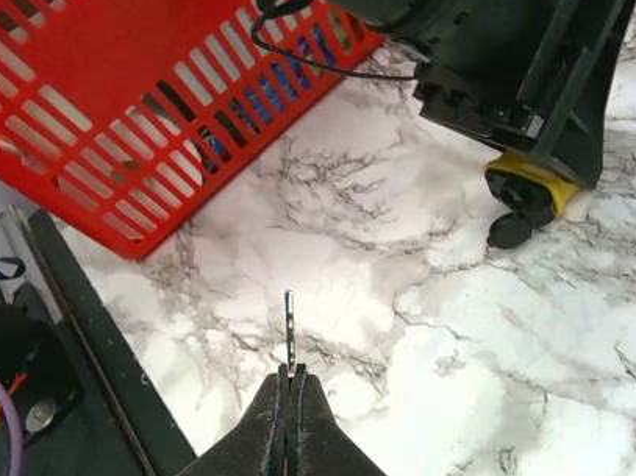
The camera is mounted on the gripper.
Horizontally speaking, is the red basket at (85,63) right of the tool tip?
no
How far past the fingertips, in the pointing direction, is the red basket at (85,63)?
about 11.9 in
